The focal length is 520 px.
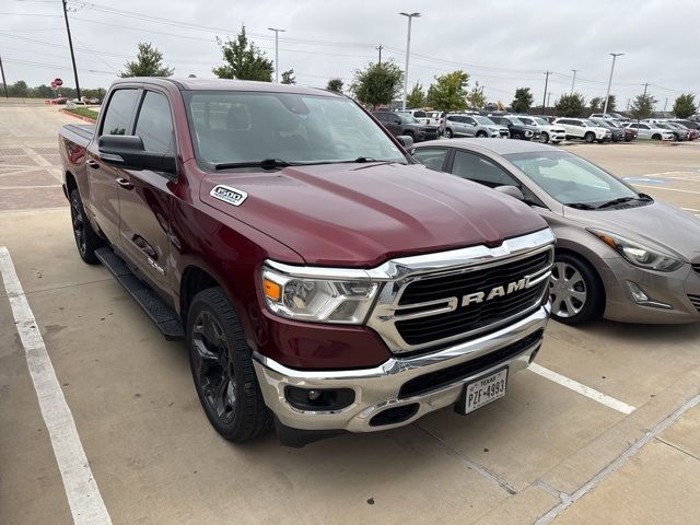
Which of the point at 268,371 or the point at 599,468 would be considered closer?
the point at 268,371

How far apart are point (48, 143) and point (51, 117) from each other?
1468cm

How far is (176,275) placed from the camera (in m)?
3.08

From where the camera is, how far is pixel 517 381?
3.62 m

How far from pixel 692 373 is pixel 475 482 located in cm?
220

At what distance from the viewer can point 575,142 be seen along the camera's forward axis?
3669 centimetres

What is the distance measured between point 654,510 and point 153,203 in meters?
3.20

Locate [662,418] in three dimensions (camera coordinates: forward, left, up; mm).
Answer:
(3219, -1929, -963)

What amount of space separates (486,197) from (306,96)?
5.68ft

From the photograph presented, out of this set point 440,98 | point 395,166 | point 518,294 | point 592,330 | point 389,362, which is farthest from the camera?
point 440,98

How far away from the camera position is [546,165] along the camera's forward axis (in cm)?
519

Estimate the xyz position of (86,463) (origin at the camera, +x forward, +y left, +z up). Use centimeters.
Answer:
(269, 136, -104)

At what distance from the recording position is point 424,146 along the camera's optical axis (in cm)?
600

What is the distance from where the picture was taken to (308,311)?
2.20 meters

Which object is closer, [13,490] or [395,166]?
[13,490]

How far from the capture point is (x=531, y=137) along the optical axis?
110ft

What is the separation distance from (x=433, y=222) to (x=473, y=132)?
29.8 metres

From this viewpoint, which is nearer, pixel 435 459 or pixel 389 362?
pixel 389 362

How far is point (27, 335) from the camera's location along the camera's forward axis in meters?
4.11

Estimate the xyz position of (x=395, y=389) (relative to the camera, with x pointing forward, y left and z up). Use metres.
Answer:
(2.25, -0.20, -0.55)

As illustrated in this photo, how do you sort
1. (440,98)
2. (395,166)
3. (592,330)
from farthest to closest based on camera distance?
(440,98) → (592,330) → (395,166)

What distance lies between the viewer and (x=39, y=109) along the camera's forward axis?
3778cm

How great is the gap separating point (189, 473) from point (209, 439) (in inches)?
11.0
